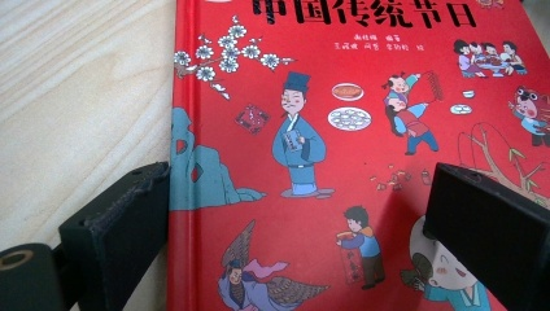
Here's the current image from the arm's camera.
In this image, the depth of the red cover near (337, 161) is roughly 9.3 cm.
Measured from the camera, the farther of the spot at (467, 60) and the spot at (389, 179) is the spot at (467, 60).
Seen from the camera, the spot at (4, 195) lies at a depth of 9.5 cm.
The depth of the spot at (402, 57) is 11.1 cm.
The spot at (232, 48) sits 10.4 cm from the camera.
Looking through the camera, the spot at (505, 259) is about 6.3 cm away.
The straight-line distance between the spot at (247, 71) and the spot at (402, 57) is 6.2 cm.
